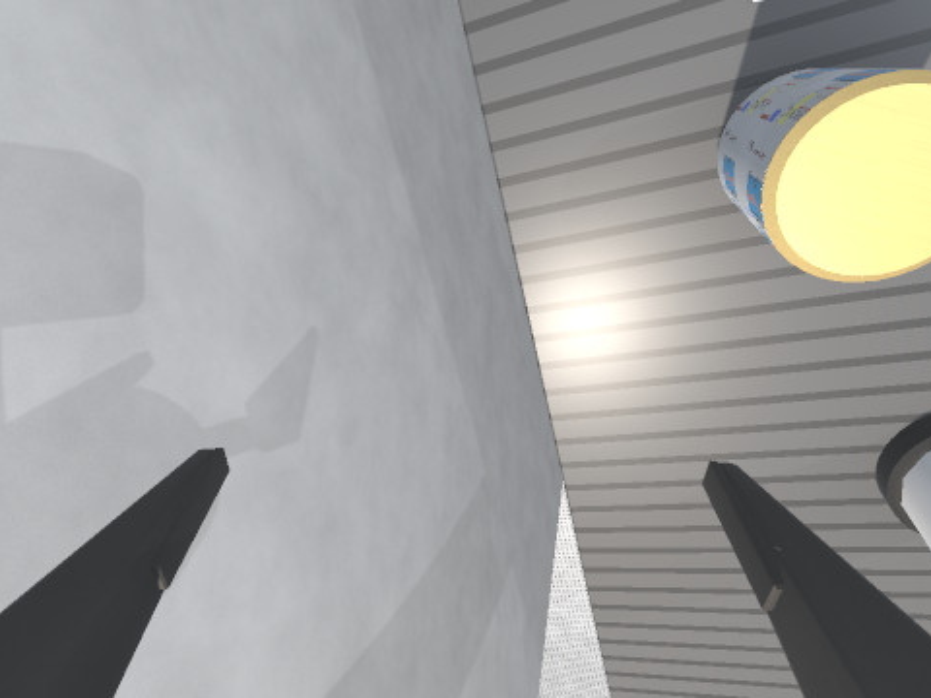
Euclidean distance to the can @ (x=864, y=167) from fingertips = 19 cm
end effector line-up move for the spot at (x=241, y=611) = 10 cm to the left; 16 cm down
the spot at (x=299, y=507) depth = 29 cm
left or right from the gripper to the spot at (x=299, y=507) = Left
